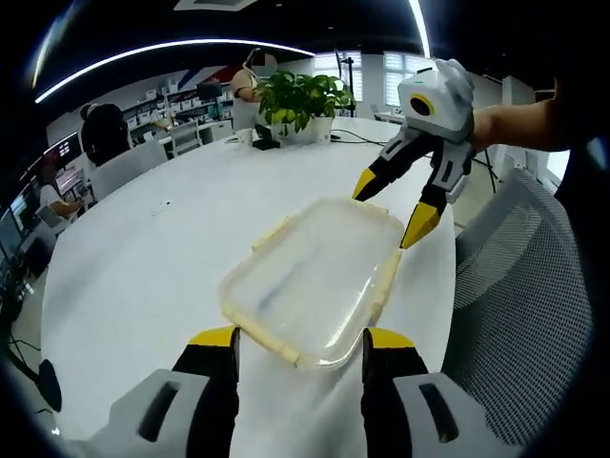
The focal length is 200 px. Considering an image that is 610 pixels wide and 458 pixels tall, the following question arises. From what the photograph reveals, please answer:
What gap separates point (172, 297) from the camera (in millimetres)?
213

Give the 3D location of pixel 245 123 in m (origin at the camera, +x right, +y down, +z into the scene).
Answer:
(-0.456, -0.898, 1.395)

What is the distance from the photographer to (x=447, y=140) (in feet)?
0.509

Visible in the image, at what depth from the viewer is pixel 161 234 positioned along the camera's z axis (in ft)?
1.060

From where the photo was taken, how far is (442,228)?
29.9 centimetres

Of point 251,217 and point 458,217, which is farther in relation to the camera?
point 458,217

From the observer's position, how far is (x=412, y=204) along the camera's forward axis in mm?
361

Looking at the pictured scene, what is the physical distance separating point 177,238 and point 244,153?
1.702 ft

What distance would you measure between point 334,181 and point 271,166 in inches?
8.20

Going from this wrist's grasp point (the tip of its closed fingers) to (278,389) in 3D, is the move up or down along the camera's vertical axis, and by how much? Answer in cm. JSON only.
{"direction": "down", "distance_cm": 8.2}

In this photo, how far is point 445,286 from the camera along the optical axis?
0.678 feet

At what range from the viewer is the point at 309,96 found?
0.611 m

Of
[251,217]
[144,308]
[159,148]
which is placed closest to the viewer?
[144,308]

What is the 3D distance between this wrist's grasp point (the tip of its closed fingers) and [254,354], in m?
0.085

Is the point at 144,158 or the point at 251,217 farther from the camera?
the point at 144,158

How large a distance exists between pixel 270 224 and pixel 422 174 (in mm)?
470

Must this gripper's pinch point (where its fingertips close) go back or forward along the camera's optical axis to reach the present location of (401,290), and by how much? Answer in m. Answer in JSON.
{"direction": "forward", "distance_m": 0.088}

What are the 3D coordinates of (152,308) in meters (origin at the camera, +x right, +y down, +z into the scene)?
(-0.195, 0.094, 0.196)

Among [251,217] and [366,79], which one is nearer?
[251,217]

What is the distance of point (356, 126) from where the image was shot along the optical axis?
45.29 inches

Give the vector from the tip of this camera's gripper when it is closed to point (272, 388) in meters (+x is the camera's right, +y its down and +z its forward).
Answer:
(-0.024, 0.082, 0.013)

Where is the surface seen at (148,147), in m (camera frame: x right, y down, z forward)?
(-0.833, -0.477, 0.775)

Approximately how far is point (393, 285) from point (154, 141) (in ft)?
4.042

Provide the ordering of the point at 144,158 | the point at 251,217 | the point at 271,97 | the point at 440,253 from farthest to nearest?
the point at 144,158 > the point at 271,97 > the point at 251,217 > the point at 440,253

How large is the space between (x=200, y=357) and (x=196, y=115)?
18.447ft

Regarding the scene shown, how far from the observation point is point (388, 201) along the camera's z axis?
1.217 feet

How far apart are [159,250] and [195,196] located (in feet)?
0.639
